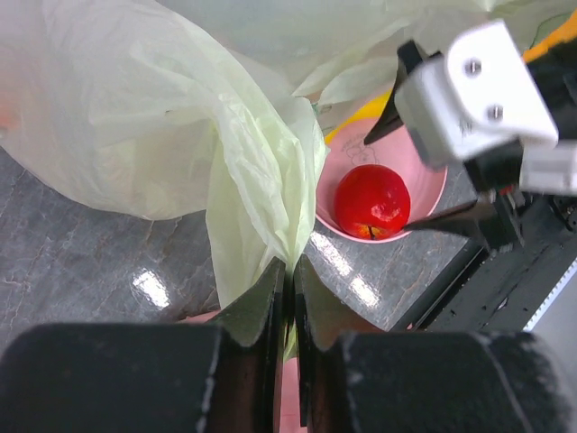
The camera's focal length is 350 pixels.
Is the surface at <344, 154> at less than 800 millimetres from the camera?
Yep.
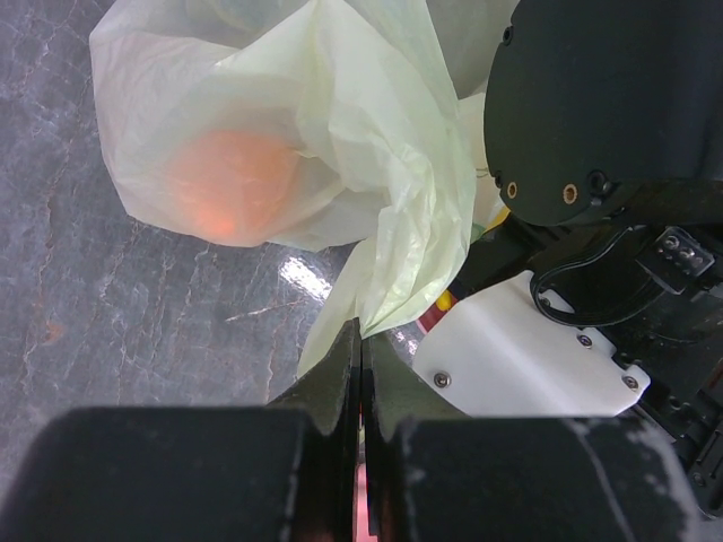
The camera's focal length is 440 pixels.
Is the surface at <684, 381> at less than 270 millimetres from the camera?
Yep.
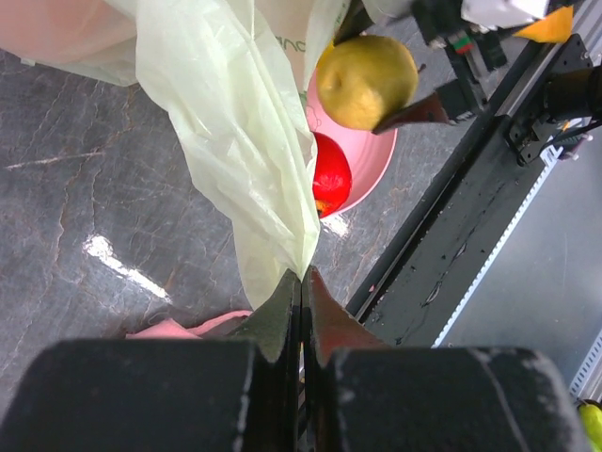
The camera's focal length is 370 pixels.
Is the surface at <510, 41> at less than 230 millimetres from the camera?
Nope.
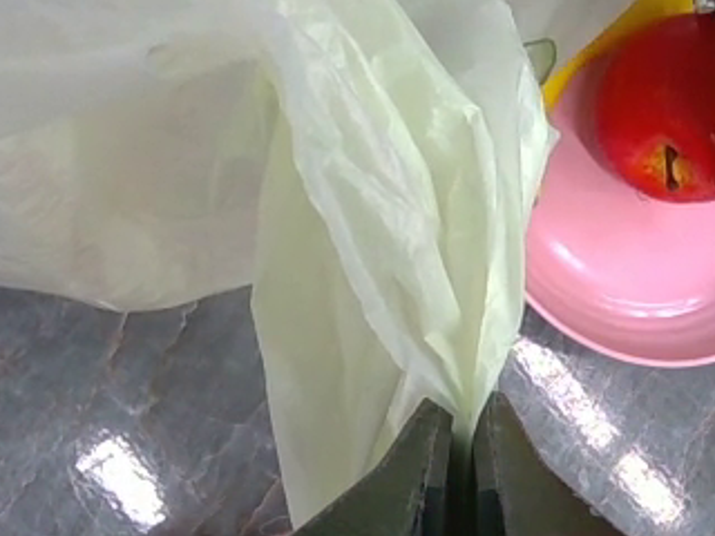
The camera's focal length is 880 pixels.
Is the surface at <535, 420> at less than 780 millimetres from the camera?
Yep.
